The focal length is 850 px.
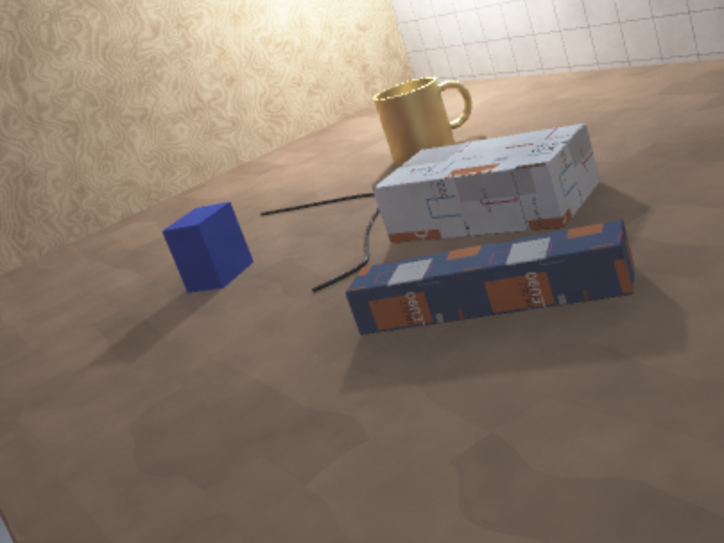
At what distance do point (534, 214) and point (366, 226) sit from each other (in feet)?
0.711

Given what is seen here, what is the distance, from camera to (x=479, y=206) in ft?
2.408

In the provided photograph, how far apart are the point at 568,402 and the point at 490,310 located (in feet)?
0.439

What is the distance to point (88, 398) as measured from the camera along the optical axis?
2.285 feet

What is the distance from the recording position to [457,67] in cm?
143.7

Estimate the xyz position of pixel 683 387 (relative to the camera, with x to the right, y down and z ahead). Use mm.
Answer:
(168, 61, 451)

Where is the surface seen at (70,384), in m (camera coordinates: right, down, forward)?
(-0.250, 0.097, 0.738)

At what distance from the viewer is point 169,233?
838 mm

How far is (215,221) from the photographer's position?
84.1cm

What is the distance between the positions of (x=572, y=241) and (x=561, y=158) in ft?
0.491

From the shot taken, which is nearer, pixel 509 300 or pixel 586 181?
pixel 509 300

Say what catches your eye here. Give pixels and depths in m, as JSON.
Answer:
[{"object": "box", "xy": [495, 278], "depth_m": 0.585}, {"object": "block", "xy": [208, 248], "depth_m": 0.828}, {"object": "mug", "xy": [418, 117], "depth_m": 1.019}]

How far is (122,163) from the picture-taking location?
50.65 inches

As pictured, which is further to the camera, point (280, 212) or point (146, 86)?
point (146, 86)

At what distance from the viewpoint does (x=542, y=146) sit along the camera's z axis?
73.2 cm

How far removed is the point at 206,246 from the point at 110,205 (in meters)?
0.519

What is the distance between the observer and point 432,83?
102.2 centimetres
